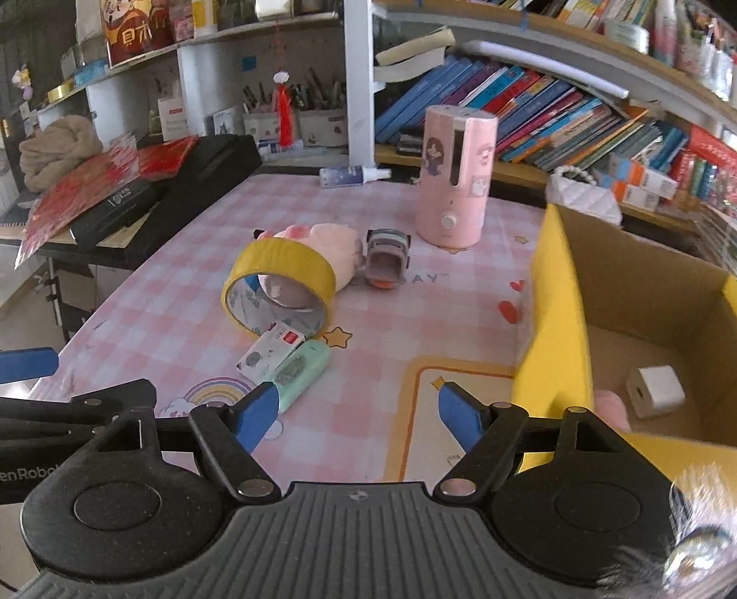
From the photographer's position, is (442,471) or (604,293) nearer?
(442,471)

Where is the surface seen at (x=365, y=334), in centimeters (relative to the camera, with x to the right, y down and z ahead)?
(0.9, 2.5, 30.9)

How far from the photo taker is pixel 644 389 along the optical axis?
0.707 feet

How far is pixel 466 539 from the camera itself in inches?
1.70

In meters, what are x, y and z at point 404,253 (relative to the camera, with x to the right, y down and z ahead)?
(0.047, -0.050, 0.321)

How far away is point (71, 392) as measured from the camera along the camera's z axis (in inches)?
9.78

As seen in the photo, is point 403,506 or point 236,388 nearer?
point 403,506

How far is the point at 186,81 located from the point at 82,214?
1.240 feet

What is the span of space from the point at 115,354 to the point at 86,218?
315 millimetres

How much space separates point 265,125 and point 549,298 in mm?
744

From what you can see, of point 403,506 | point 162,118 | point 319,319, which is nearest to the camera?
point 403,506

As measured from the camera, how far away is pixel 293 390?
24.5cm

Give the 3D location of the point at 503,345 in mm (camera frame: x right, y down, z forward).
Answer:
(135, 36, 294)

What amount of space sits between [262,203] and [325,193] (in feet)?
0.340

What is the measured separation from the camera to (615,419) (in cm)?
17.8

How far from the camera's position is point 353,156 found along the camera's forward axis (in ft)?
1.848

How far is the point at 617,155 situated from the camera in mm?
456

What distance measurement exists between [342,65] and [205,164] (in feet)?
1.387

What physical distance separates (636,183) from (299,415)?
671 mm

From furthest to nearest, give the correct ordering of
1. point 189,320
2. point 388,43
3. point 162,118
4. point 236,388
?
point 162,118, point 388,43, point 189,320, point 236,388

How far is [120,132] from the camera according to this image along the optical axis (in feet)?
2.629

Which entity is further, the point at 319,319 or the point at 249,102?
the point at 249,102

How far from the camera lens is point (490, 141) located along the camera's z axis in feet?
1.077
